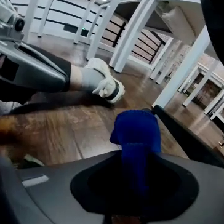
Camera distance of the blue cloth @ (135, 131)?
around 0.099 m
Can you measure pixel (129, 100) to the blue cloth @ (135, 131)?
around 0.407 m
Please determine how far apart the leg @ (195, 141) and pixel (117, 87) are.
around 0.308 m
